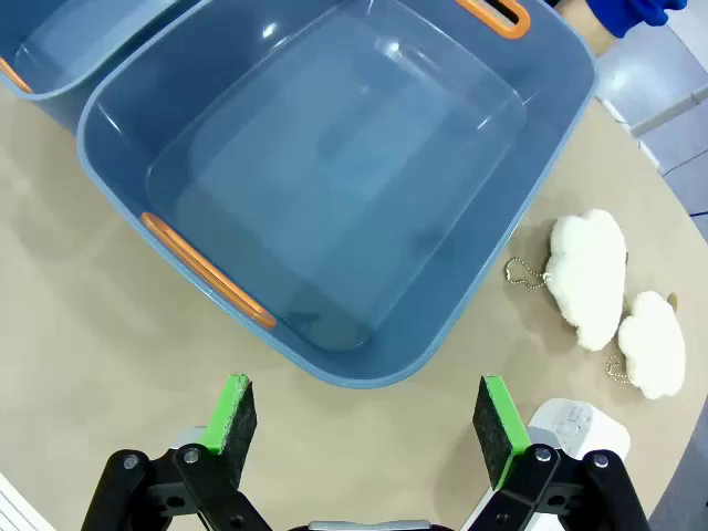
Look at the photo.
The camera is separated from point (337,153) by 0.259 m.
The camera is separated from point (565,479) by 0.083 m.
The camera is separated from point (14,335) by 0.210 m.
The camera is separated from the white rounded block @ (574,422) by 0.219 m.
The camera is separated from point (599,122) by 0.317 m.
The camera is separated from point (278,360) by 0.242 m.
